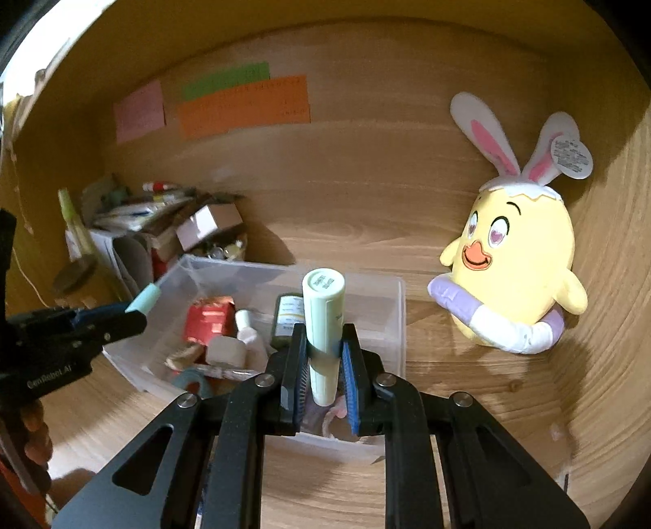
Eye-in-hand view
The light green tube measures 1.5 cm across.
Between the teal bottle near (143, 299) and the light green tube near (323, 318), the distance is 15.9 cm.
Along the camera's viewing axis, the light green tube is 9.4 cm out.
